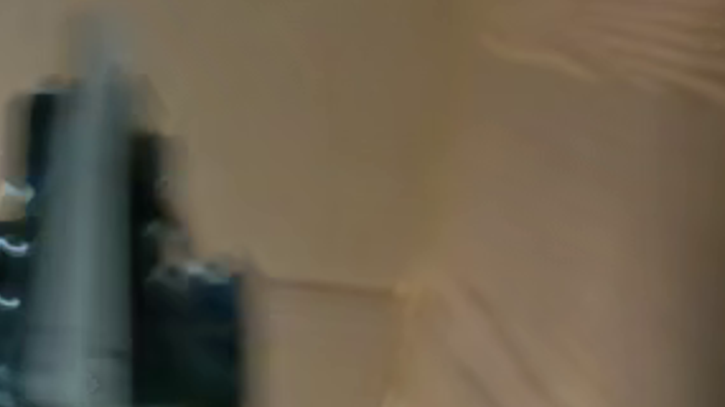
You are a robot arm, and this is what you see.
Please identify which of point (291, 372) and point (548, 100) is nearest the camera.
point (548, 100)
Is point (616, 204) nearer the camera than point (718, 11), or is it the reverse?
point (718, 11)
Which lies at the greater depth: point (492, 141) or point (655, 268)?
point (492, 141)
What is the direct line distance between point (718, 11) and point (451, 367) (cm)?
38.0 centimetres
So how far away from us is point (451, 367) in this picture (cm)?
68.8 centimetres
